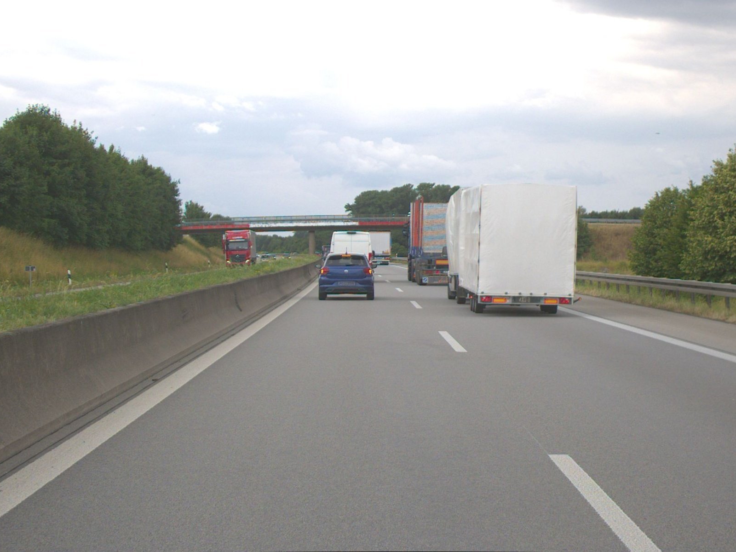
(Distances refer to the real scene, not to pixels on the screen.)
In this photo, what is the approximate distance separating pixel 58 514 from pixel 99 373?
6321 millimetres

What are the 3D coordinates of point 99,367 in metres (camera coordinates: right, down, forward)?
(-2.64, 0.90, 15.50)

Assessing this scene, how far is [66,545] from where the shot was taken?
26.7 feet

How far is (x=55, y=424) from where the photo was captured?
41.1 feet

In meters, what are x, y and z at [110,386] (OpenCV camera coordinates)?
(-2.50, 1.07, 15.37)

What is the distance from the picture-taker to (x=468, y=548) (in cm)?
813

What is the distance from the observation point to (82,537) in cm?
828

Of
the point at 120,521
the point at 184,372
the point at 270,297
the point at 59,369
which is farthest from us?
the point at 270,297

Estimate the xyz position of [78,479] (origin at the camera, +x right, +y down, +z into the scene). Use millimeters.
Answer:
(-1928, 1344, 10540)

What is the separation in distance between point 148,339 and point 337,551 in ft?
36.3

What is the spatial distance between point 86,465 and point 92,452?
67cm

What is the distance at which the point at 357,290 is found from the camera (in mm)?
46523

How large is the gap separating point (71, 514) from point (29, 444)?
2.55 metres

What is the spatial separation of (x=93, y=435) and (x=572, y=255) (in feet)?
75.4

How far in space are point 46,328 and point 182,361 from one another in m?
6.30

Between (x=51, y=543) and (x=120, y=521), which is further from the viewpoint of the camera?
(x=120, y=521)

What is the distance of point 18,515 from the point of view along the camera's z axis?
904 cm

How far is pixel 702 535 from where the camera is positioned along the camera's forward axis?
339 inches

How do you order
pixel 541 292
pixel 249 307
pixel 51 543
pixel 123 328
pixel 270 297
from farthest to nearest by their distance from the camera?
pixel 270 297 → pixel 541 292 → pixel 249 307 → pixel 123 328 → pixel 51 543

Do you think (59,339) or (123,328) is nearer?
(59,339)

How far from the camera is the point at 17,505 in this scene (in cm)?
938

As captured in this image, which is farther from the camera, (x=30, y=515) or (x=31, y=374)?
(x=31, y=374)

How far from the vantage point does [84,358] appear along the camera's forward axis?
48.7ft
